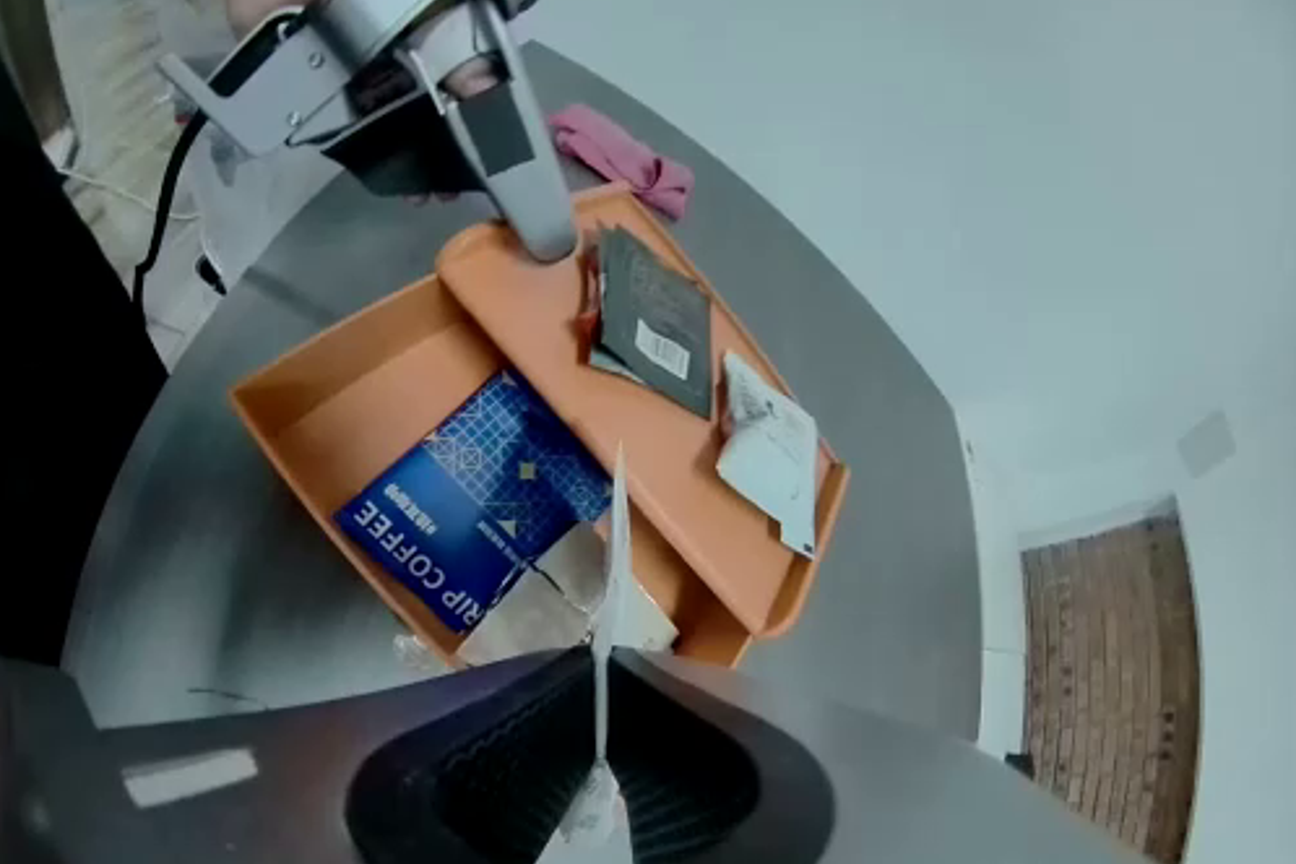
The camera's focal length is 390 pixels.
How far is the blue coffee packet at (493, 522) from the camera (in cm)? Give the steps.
Actual size ≈ 8.3 cm
Endpoints: (422, 443), (533, 566)
Size in pixels = √((533 - 422)² + (566 - 443)²) = 166 px
Distance = focal length · actual size / size in pixels = 390 · 8.3 / 166 = 19.5 cm
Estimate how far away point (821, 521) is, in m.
0.218
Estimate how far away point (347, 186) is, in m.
0.200
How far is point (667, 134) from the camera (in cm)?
43.4
